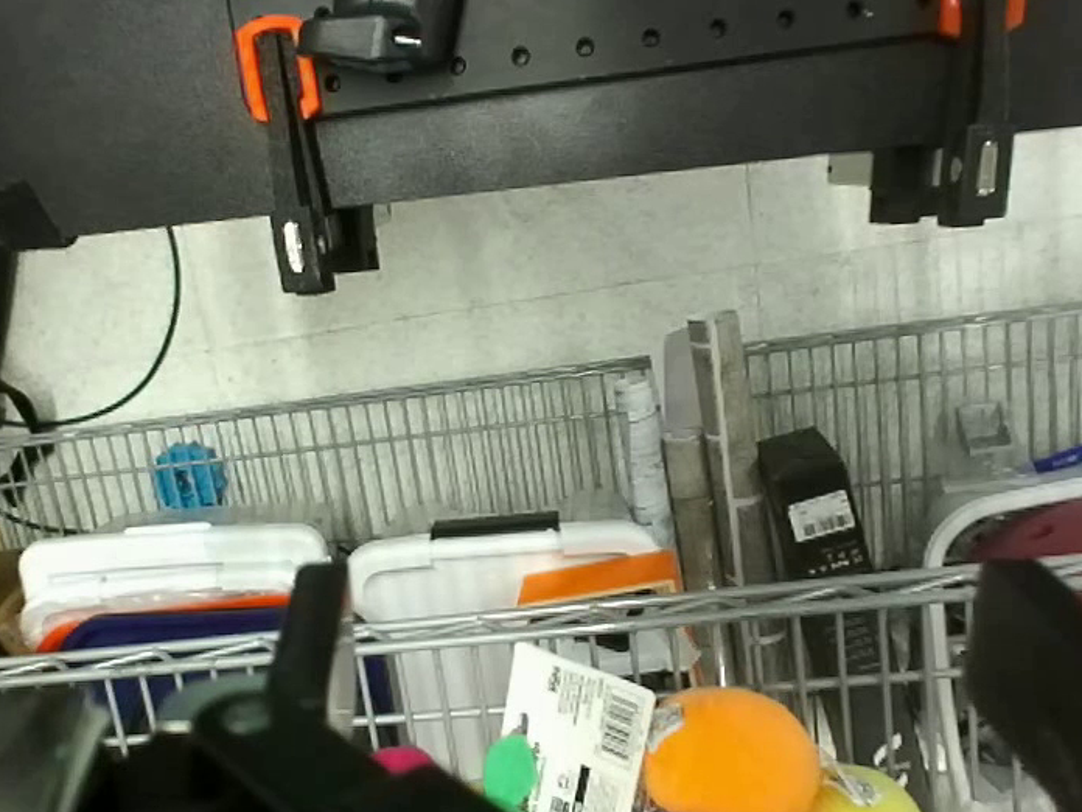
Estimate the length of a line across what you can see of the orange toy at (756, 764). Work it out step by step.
Real size ≈ 7.8 cm
Opposite edges: (652, 743), (819, 778)
Size in pixels = √((819 - 652)² + (778 - 743)²) = 171 px
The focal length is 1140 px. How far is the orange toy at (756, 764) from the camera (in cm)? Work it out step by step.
Distance from the camera = focal length × real size / size in pixels = 1140 × 7.8 / 171 = 52.0 cm
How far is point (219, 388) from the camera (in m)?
1.314
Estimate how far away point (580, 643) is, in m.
0.600
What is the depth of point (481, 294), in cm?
126.3
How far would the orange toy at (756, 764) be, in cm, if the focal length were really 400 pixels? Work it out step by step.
Distance from the camera = focal length × real size / size in pixels = 400 × 7.8 / 171 = 18.2 cm
